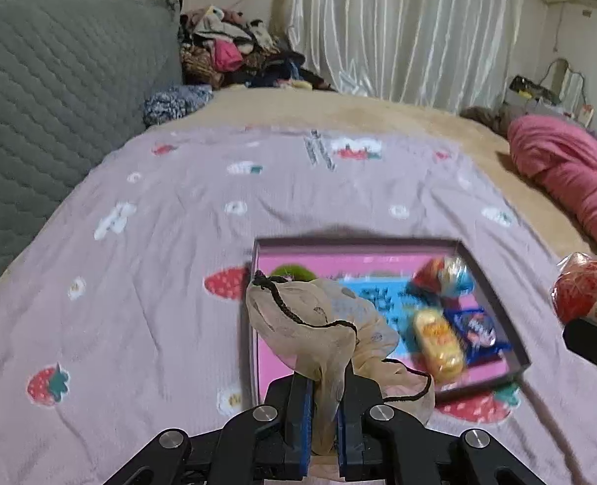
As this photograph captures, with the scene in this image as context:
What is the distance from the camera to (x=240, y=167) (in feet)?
1.962

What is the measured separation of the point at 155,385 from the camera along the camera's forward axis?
0.250 meters

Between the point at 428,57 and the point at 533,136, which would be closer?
the point at 533,136

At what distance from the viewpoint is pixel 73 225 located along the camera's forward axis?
16.82 inches

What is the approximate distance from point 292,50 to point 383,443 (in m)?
2.514

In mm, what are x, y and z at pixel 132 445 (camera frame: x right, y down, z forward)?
(-153, 172, 196)

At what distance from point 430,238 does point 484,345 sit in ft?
0.609

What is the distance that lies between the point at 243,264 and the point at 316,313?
0.995 feet

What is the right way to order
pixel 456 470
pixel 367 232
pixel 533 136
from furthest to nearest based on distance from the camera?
pixel 533 136 > pixel 367 232 > pixel 456 470

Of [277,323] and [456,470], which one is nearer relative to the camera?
[456,470]

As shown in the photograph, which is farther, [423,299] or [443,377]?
[423,299]

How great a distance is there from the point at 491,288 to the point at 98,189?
0.702 meters

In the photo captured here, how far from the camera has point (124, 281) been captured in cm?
35.1

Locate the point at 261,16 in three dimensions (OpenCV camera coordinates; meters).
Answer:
(-0.341, -1.840, 1.958)

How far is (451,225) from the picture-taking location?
0.486m

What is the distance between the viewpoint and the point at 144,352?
277mm

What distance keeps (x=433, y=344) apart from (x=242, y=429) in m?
0.264

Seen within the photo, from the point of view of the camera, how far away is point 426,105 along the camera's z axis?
2.412 meters

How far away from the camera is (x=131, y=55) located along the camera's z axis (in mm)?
833

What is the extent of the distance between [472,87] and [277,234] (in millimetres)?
2943

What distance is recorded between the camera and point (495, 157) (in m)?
0.907

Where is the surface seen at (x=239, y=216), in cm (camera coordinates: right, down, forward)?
(-9.1, -4.2, 46.8)

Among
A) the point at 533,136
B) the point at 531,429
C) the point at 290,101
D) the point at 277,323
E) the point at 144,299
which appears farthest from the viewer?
the point at 290,101
